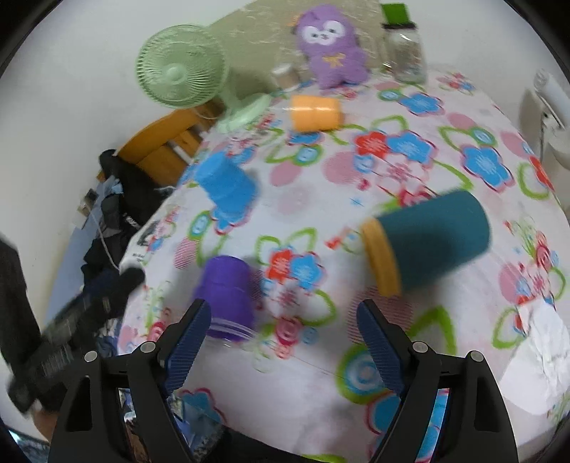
Question: So that the arms' paths don't cross, which object should the right-hand arm in the image handle, the purple cup at x=224, y=286 or the orange cup at x=311, y=113?
Answer: The orange cup

Question: Seen from the camera, does reaching the purple cup at x=224, y=286 from its right put the hand between the orange cup at x=311, y=113 and the purple cup at x=224, y=286?
Answer: Yes

Question: Sliding a ruler held flat across the picture from its bottom edge upward, which of the orange cup at x=311, y=113 or the purple cup at x=224, y=286 does the ruler reach first?
Answer: The purple cup

